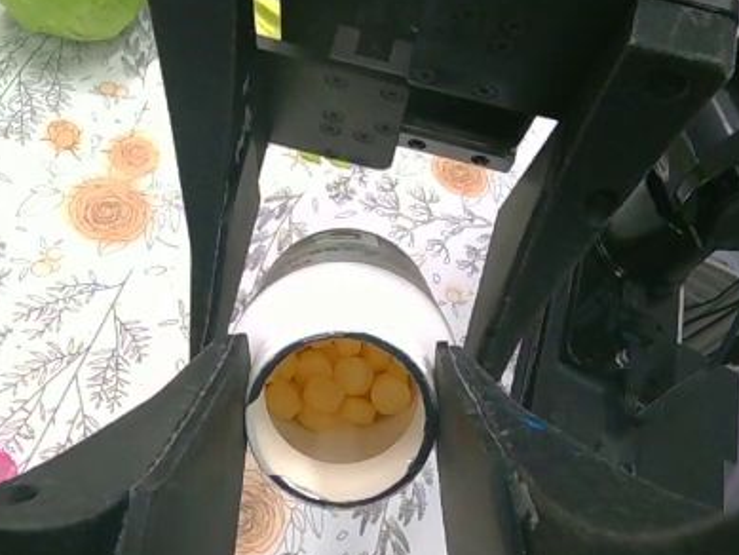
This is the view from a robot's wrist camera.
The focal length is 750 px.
Need depth of the surface at column 734, row 352 from the camera. Use centimeters. Answer in a sentence.
In this image, the depth of the surface at column 734, row 352 is roughly 46.9 centimetres.
Give me the range from the camera to the surface at column 662, row 470. Use centimeters. Answer in a sentence.
The distance between the lens and the surface at column 662, row 470 is 40.6 centimetres.
Using depth, how far is the surface at column 0, row 65 from the surface at column 734, row 352 in centimeters? Answer in a sentence.
distance from the surface at column 0, row 65 to the surface at column 734, row 352 is roughly 47.2 centimetres
Find the real distance, not the image one, between the surface at column 380, row 449 and the surface at column 149, row 360. Use centimeters. Answer in a sentence.
distance from the surface at column 380, row 449 to the surface at column 149, row 360 is roughly 23.2 centimetres
For this photo, is the surface at column 350, row 211 or the surface at column 149, row 360 closer to the camera? Answer in a sentence.
Of the surface at column 350, row 211 and the surface at column 149, row 360, nearest the camera position is the surface at column 149, row 360.
As seen in the photo, which lies farther from the camera: the surface at column 510, row 198 or the surface at column 380, row 449? Answer in a sentence.
Of the surface at column 510, row 198 and the surface at column 380, row 449, the more remote from the camera is the surface at column 510, row 198.
distance from the surface at column 350, row 211 to the surface at column 662, row 470 in centimeters? Answer in a sentence.
distance from the surface at column 350, row 211 to the surface at column 662, row 470 is roughly 22.3 centimetres
